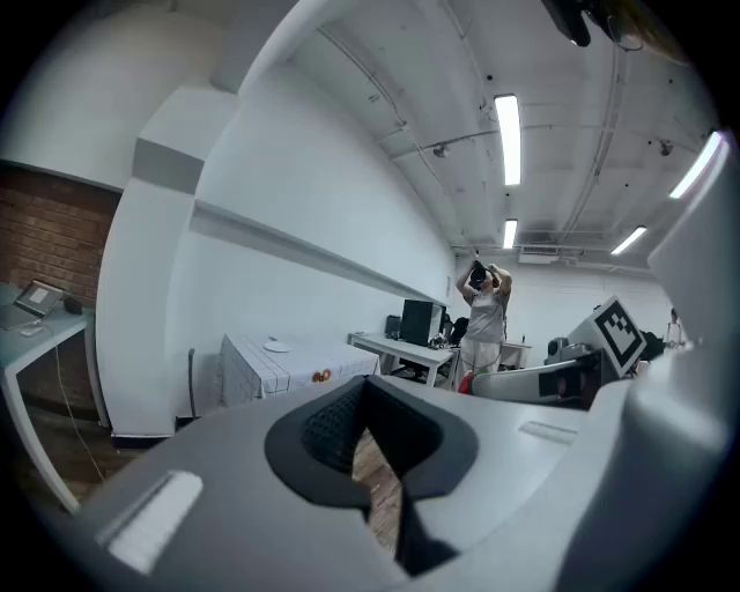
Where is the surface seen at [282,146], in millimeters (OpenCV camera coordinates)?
(-606, -1040, 936)

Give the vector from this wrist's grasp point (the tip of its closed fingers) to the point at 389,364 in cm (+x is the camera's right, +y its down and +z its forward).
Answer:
(28.9, 99.4, 234.0)

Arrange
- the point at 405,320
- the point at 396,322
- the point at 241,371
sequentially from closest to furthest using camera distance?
the point at 241,371 → the point at 405,320 → the point at 396,322

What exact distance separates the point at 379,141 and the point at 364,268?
1.598 metres

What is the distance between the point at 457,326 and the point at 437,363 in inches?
84.60

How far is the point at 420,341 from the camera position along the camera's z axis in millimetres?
1743

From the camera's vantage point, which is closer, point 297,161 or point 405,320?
point 297,161

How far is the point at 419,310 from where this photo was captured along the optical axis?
1.815 metres

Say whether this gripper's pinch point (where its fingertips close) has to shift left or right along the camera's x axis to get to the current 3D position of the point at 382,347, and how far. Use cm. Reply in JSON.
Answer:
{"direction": "right", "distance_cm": 11.7}

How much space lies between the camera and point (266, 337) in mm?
1021

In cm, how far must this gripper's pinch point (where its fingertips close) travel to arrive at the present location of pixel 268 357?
79.3

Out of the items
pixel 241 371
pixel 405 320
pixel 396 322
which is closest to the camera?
pixel 241 371

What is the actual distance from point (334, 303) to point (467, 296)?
1329 mm

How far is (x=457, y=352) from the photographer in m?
1.635

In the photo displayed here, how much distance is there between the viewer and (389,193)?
6.490 ft

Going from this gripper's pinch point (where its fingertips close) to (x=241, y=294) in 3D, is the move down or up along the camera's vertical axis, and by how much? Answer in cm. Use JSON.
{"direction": "up", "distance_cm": 5.0}

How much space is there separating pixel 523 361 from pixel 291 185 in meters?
5.048

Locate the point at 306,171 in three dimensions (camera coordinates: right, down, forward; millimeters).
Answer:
(-469, -928, 1126)

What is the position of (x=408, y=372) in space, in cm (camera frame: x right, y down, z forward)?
(63.9, 127.2, 262.0)

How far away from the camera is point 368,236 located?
1.736 metres

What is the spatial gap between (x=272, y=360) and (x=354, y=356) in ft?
1.549

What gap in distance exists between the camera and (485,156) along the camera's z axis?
1.765 meters

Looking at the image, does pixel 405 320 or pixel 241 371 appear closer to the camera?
pixel 241 371

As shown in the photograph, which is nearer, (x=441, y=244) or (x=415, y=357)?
(x=415, y=357)

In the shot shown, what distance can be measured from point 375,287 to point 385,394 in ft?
6.632

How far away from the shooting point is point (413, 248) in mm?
2532

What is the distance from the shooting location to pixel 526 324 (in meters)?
3.441
